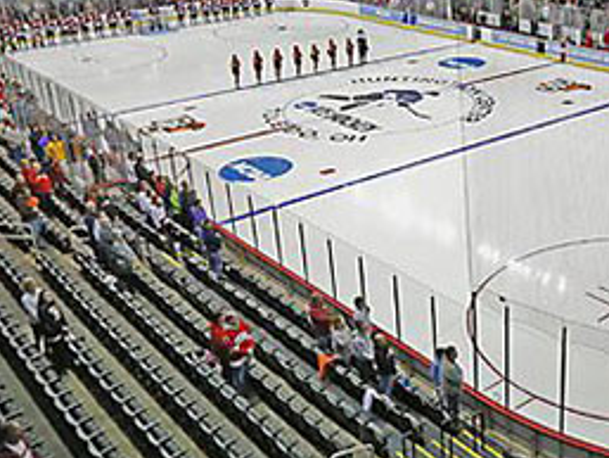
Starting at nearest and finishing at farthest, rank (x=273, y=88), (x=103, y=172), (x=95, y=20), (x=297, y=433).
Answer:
(x=297, y=433) < (x=103, y=172) < (x=273, y=88) < (x=95, y=20)

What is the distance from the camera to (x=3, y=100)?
24.4 m

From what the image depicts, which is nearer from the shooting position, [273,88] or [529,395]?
[529,395]

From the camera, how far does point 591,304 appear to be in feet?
44.3

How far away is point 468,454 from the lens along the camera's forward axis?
10206 millimetres

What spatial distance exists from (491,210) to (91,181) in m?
8.41

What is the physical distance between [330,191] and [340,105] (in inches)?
325

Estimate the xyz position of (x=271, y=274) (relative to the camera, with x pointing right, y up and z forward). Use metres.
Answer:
(-0.50, -0.79, 16.31)

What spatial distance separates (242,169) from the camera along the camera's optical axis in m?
22.4

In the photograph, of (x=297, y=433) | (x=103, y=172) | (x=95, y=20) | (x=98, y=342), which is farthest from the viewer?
(x=95, y=20)

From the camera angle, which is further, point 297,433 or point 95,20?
point 95,20

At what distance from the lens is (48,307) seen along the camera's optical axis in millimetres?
11008

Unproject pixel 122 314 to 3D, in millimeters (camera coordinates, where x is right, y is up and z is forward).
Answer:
(-2410, -1202, 13501)

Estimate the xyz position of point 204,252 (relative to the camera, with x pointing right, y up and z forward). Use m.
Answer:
(-1.54, -0.41, 15.80)

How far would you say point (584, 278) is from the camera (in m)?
14.4

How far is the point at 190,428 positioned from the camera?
32.6 ft

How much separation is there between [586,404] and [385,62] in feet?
79.2

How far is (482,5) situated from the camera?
3626 cm

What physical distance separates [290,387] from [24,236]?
666 cm

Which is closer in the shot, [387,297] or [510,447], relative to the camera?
[510,447]

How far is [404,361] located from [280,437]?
343 centimetres

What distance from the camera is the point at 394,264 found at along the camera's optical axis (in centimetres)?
1614

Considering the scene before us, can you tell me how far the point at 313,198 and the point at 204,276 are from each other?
17.8 feet
